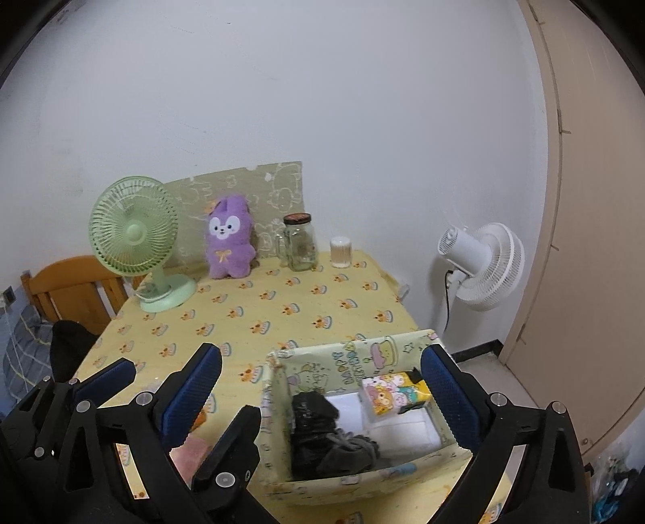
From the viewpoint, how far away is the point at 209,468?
0.063 metres

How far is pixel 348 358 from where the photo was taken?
26.8cm

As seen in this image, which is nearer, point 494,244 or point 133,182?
point 133,182

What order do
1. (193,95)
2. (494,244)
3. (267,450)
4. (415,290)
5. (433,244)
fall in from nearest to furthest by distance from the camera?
(267,450)
(193,95)
(494,244)
(433,244)
(415,290)

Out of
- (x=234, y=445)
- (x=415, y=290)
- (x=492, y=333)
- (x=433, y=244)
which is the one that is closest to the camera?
(x=234, y=445)

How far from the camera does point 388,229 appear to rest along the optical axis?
75.5 cm

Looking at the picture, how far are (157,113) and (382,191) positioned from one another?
0.729 metres

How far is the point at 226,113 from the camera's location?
0.538 meters

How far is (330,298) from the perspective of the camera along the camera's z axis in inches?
20.84

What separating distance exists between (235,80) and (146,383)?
0.745 m

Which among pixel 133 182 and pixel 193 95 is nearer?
pixel 133 182

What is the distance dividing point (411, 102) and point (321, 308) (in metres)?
0.649

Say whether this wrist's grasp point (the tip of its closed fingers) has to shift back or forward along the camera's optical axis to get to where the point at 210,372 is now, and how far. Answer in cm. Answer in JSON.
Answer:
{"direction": "back", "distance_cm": 3.6}

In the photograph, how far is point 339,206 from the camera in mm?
705

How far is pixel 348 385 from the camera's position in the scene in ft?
0.932

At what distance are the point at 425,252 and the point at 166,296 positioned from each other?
80.8cm

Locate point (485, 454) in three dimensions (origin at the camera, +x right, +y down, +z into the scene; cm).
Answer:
(4.4, 4.8, 4.3)

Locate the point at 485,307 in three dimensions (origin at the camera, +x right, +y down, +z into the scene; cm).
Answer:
(49.2, 9.1, 61.9)

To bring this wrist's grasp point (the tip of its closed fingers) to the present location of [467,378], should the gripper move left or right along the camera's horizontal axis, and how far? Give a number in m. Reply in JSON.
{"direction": "right", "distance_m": 0.055}

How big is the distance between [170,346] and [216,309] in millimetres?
138

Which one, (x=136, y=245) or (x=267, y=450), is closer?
(x=267, y=450)

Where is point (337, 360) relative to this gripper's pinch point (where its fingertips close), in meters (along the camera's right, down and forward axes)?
(0.017, 0.057, 0.137)

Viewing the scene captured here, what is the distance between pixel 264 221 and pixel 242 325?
13.65 inches

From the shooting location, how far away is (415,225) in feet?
2.489

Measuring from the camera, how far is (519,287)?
0.941m

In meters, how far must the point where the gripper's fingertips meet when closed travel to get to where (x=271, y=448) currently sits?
0.113

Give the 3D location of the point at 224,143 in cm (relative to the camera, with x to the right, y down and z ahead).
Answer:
(-26.4, -36.7, 57.8)
